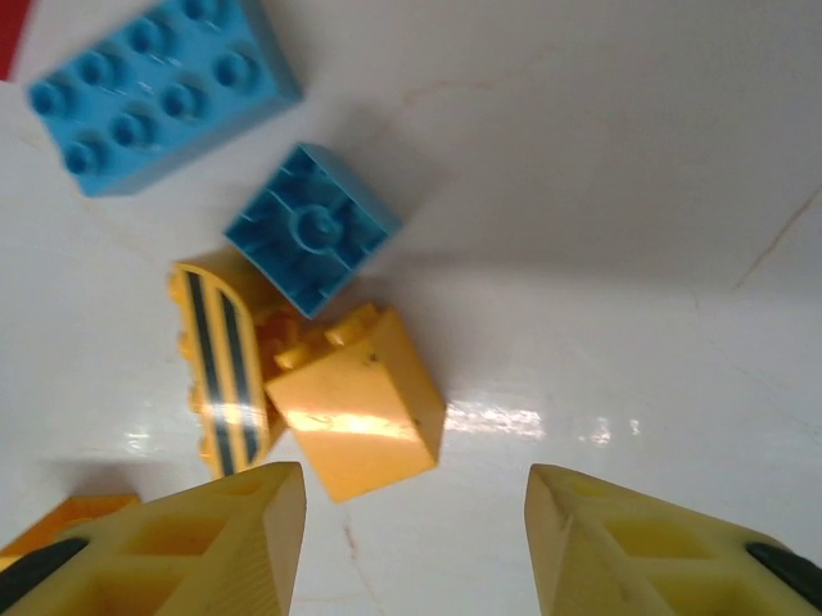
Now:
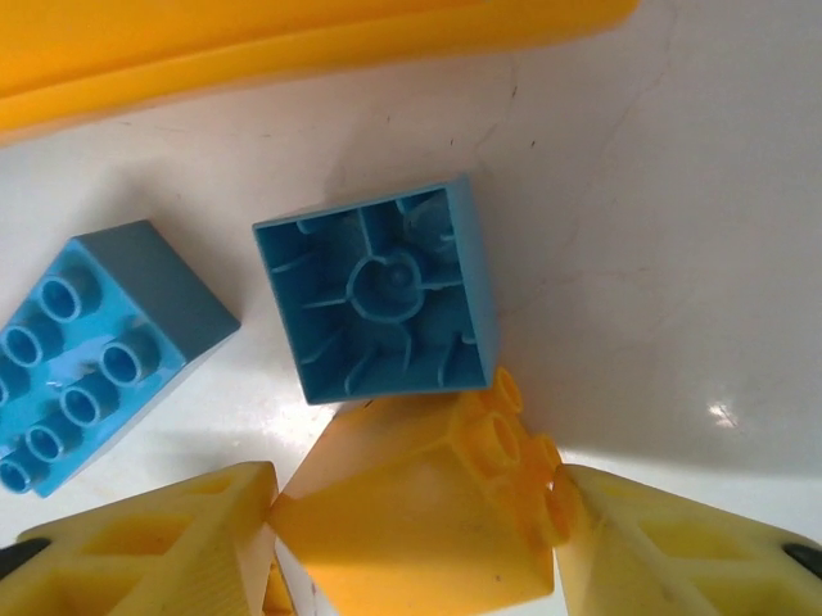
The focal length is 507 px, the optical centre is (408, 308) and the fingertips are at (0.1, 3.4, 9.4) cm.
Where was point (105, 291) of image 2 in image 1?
[232, 17]
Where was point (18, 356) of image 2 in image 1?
[135, 48]
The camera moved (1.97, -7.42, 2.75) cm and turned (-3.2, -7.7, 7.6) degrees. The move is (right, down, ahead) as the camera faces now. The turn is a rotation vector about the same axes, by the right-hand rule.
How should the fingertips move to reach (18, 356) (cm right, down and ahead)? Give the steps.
Same point in image 1: (135, 48)
Lens distortion: small
Corrected for the turn = (135, 48) rotated by (3.2, 7.7, -7.6) degrees = (179, 63)
Shift in y = 63 - 356 = -293 px
Pixels from centre = 63 - 308 = -245 px
Depth = (focal length × move down - pixels from centre × move ahead) / shift = (507 × (-7.42) - (-245) × 2.75) / (-293) = (-3761.94 - (-673.75)) / (-293) = -3088.19 / (-293) = 10.5 cm
Right of the camera = (x - centre x) × depth / focal length = (18 - 408) × 10.5 / 507 = -8.1 cm
Down from the camera = (y - centre y) × depth / focal length = (356 - 308) × 10.5 / 507 = 1.0 cm
From the fingertips = (right, down, depth) - fingertips = (-8.1, 1.0, 10.5) - (0.1, 3.4, 9.4) = (-8.2, -2.4, 1.1) cm
Between the fingers? no
